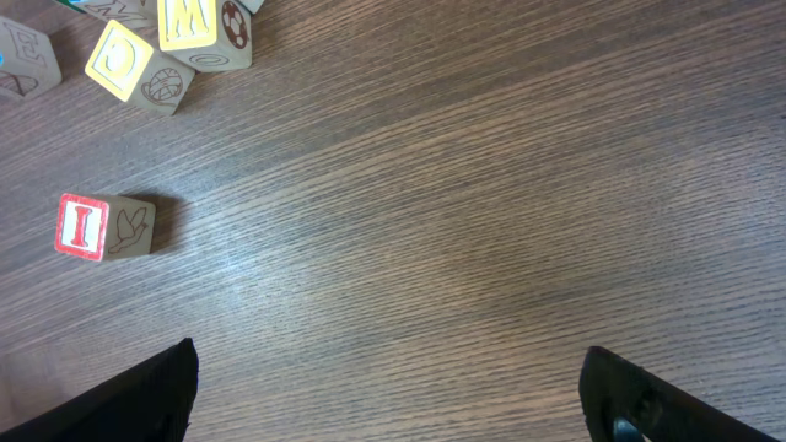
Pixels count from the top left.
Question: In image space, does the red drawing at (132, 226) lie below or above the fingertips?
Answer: Above.

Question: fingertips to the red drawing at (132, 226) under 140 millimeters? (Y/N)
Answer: N.

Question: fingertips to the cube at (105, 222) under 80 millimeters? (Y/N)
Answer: N.

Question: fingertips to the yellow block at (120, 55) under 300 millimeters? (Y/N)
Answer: Y.

